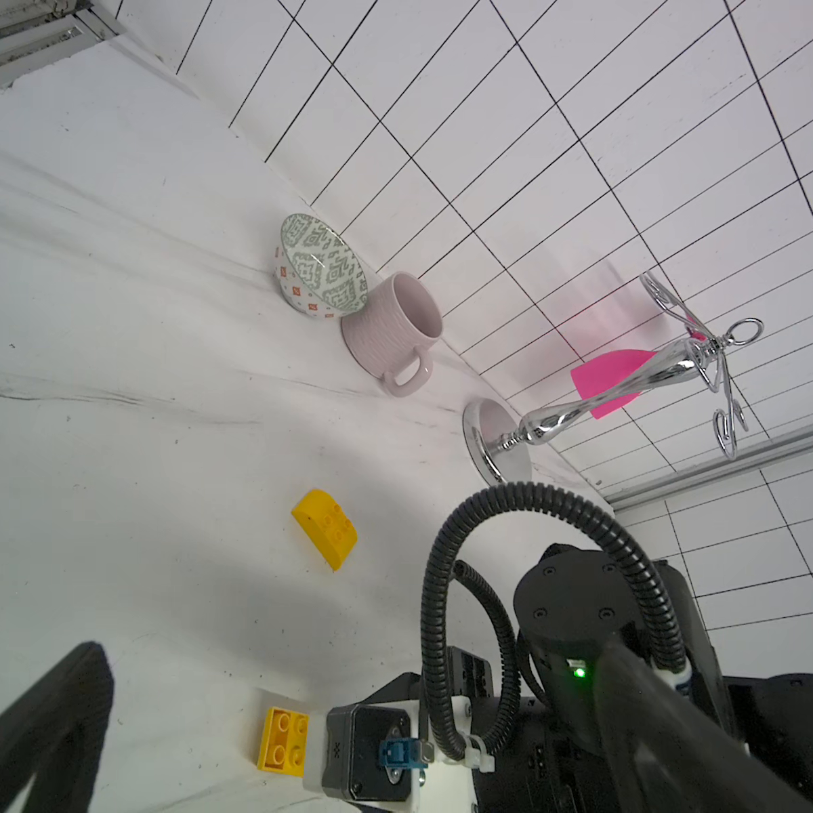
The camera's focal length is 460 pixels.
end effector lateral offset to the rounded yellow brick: Left by 2.7 cm.
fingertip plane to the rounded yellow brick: 24.4 cm.
